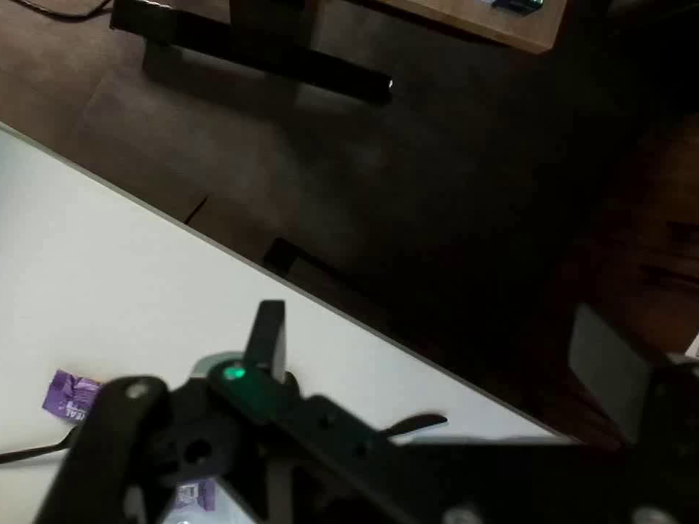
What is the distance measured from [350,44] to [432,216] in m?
0.51

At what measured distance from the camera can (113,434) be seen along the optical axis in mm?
93

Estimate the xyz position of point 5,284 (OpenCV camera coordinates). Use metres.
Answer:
(-0.317, 0.020, 0.478)

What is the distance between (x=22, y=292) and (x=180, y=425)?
0.46m

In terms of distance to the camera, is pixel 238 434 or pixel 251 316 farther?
pixel 251 316

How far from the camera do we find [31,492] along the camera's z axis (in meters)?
0.52

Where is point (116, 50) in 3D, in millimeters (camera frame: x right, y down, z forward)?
(-562, -511, 1267)

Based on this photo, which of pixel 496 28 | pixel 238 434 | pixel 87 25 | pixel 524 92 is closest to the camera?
pixel 238 434

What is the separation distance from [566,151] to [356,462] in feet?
5.33

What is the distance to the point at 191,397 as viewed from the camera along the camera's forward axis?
0.11 meters

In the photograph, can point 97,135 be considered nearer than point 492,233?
Yes

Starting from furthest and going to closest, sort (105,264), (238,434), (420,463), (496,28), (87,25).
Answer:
(87,25)
(496,28)
(105,264)
(238,434)
(420,463)

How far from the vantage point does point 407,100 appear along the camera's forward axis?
1.43 meters

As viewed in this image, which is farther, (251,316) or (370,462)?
(251,316)

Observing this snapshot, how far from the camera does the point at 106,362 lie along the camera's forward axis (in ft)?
1.67

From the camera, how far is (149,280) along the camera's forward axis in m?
0.50

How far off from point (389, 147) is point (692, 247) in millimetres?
743

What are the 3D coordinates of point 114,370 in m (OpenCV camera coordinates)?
(-0.229, 0.105, 0.511)

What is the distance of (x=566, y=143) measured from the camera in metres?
1.54

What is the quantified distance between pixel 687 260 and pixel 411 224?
646mm

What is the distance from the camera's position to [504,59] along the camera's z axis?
57.94 inches

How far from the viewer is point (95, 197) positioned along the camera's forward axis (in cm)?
48.1

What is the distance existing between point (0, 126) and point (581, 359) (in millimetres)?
501
